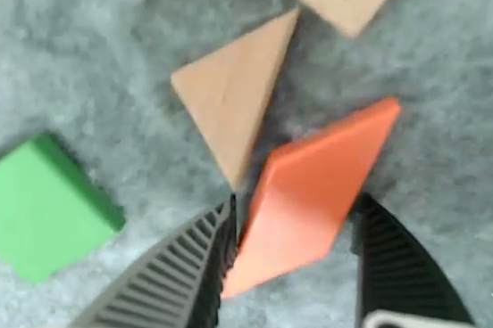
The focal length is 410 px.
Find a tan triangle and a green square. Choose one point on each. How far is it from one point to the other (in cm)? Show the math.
Tan triangle: at (234, 91), depth ~ 9.6 cm
Green square: at (45, 207), depth ~ 10.8 cm
Gap across the image ~ 5.9 cm
Depth gap = 10.8 - 9.6 = 1.2 cm
Distance = sqrt(gap across the image**2 + depth gap**2) = sqrt(5.9**2 + 1.2**2) = 6.0 cm
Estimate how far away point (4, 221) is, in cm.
11.0
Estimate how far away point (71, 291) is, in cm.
12.9
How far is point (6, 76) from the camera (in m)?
0.098
